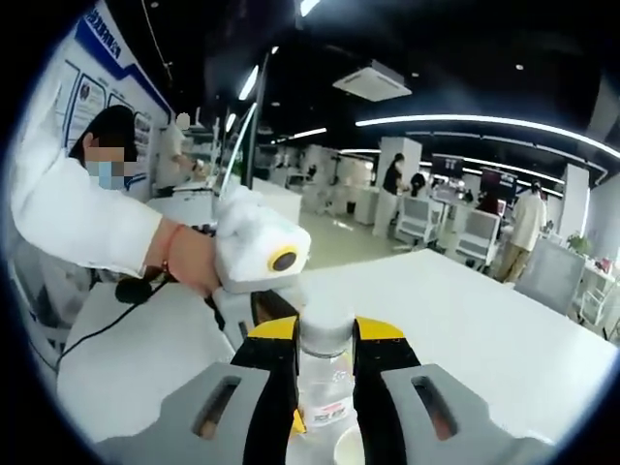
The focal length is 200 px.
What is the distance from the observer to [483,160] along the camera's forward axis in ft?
12.60

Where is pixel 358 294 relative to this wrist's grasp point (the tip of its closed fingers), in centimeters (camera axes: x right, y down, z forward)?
(7.8, 10.4, 32.9)

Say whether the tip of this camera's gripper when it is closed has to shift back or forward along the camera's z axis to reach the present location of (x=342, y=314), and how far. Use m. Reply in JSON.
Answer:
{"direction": "back", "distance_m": 0.020}

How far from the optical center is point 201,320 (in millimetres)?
290

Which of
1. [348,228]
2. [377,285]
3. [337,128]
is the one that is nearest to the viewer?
[377,285]

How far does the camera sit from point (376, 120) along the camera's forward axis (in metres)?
4.36

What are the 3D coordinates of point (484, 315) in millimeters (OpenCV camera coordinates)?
(414, 226, 357)

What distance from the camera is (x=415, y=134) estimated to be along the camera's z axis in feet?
16.55

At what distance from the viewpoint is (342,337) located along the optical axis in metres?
0.10

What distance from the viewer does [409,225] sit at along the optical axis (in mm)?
2537

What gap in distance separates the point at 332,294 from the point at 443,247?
324.3 cm

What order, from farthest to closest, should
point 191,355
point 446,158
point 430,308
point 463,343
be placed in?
point 446,158
point 430,308
point 463,343
point 191,355

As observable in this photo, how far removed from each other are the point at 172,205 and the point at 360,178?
5308 millimetres

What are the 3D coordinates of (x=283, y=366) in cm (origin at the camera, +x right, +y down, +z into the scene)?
(-1.4, 5.2, 6.2)

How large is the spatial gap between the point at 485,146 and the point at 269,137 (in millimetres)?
5652

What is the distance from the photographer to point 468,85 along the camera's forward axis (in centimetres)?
186.8

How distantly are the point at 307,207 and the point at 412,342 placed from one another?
4.52m

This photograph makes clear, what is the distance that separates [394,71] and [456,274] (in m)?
2.97

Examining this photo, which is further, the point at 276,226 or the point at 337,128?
the point at 337,128

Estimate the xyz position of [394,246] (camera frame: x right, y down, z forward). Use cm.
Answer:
(114.7, 31.8, 303.8)

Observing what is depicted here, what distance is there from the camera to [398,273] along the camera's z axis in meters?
0.58

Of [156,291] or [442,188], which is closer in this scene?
[156,291]

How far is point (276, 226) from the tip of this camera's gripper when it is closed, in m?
0.07

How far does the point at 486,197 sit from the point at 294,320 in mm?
2419

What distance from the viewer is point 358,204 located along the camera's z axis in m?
4.29

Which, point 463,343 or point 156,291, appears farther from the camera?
point 156,291

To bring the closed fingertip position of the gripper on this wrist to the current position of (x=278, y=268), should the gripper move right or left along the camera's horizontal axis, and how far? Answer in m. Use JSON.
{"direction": "left", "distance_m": 0.045}
